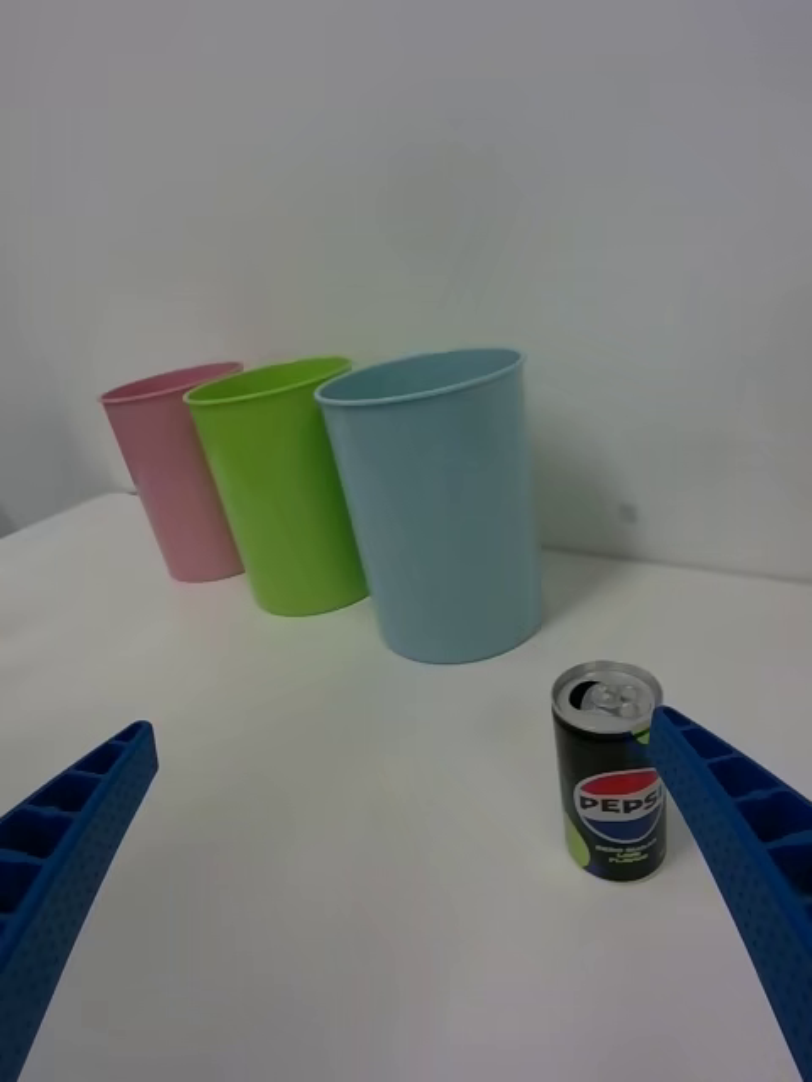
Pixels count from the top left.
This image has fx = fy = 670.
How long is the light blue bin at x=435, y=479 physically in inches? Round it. Probably 10 inches.
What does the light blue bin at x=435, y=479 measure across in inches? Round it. The light blue bin at x=435, y=479: about 5 inches.
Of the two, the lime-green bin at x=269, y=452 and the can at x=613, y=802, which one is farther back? The lime-green bin, by depth.
